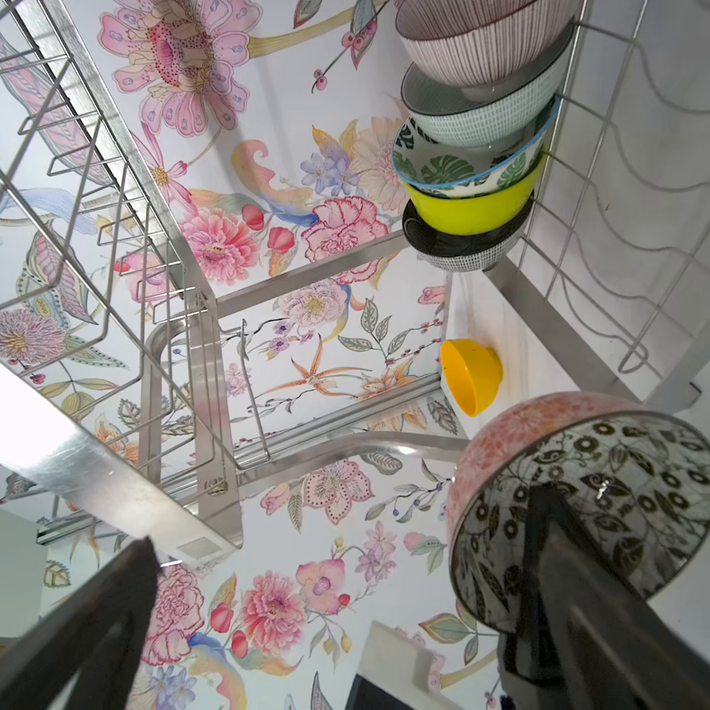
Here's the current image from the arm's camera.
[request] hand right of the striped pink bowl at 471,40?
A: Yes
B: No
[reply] B: No
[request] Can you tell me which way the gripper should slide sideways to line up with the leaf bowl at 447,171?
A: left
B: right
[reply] B: right
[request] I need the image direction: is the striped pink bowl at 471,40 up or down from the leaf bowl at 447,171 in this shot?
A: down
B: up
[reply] B: up
